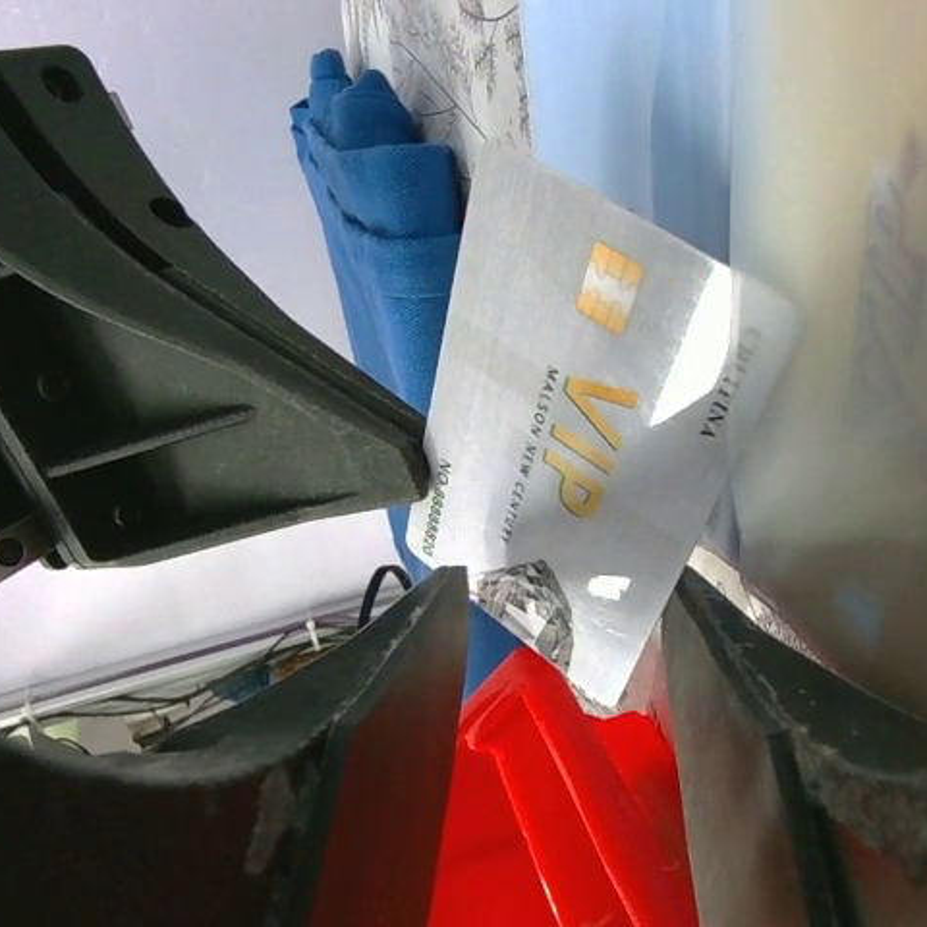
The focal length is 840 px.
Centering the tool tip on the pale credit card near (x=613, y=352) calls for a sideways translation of 7 millimeters right.
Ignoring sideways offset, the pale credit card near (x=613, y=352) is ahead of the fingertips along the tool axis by 7 millimeters.
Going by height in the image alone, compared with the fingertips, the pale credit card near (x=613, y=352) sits higher.
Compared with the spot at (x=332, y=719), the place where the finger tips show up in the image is higher.
